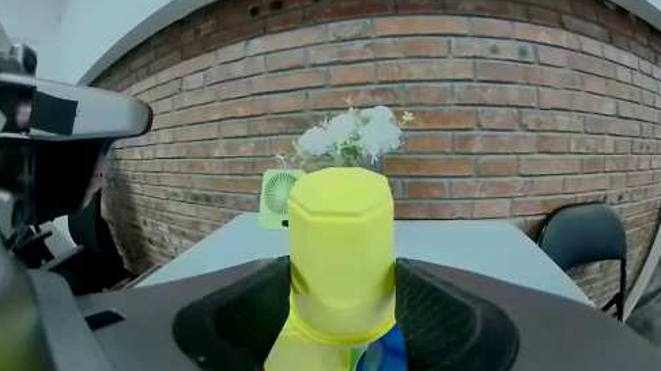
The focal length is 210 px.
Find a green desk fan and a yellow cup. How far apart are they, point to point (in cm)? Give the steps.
Green desk fan: pixel (279, 181), depth ≈ 54.2 cm
Yellow cup: pixel (342, 253), depth ≈ 8.2 cm
Difference across the image ≈ 17.2 cm
Depth difference = 54.2 − 8.2 = 46.0 cm
Total distance = √(difference across the image² + depth difference²) = √(17.2² + 46.0²) = 49.1 cm
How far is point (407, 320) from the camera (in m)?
0.075
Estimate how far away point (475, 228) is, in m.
0.452
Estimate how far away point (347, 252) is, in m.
0.082
